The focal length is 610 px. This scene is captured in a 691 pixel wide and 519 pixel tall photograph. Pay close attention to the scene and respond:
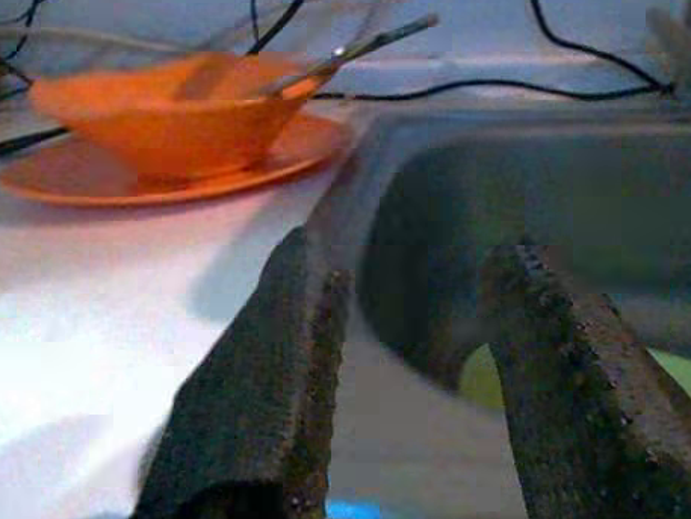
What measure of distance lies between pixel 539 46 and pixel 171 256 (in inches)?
15.17

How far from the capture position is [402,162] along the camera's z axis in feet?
1.386

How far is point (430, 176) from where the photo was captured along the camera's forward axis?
0.439 m

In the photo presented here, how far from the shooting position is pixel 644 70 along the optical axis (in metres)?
0.498

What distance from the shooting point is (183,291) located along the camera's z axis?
27.6cm

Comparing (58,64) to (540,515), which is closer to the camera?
(540,515)

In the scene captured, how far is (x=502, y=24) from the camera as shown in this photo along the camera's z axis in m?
0.519

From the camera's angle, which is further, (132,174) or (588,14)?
(588,14)

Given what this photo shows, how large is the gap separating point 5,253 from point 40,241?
0.057 feet

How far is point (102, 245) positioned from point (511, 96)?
0.376 m

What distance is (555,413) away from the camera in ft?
0.243

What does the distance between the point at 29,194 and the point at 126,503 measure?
246 millimetres

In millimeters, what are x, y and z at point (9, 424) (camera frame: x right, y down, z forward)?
(-109, 53, 207)

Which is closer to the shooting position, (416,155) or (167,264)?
(167,264)

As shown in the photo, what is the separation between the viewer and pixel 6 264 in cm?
31.4

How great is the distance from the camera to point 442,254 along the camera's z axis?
17.72 inches

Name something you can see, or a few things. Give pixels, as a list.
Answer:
- orange bowl (170, 115)

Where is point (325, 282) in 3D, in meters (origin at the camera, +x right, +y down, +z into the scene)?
(-0.003, 0.003, 0.086)
